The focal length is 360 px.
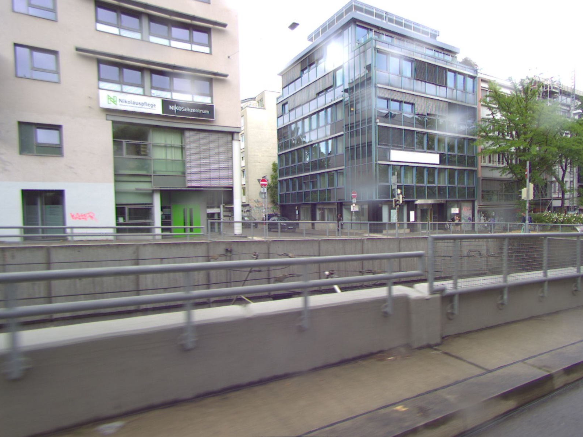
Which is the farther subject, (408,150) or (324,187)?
(324,187)

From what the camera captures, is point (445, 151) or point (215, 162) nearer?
point (215, 162)

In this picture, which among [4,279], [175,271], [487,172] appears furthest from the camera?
[487,172]

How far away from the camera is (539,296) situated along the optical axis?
16.9 feet

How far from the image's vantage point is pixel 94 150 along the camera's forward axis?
19.7 m

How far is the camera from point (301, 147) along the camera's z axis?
4023 cm

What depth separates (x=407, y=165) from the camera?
3299 centimetres

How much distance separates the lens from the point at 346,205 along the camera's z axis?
35508mm

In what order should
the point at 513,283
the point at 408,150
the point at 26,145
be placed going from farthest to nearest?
the point at 408,150, the point at 26,145, the point at 513,283

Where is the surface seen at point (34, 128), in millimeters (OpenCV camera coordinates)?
(-13026, -4368, 18433)

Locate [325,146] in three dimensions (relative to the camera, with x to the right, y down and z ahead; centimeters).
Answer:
(344, -696, 3622)

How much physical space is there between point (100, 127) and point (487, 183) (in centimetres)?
3684

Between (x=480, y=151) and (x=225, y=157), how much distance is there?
79.3 ft

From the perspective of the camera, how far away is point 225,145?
77.7 ft

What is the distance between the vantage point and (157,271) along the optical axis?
1011cm

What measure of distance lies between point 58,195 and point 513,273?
879 inches

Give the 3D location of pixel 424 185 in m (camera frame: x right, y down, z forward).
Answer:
(12.46, -2.95, 33.45)

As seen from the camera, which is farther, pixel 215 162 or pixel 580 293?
pixel 215 162

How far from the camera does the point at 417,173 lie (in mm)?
40657

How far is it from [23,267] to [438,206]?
34195 mm

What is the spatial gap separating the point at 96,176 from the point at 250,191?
36.8 meters

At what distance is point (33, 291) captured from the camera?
343 inches

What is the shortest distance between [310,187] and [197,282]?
2903 centimetres
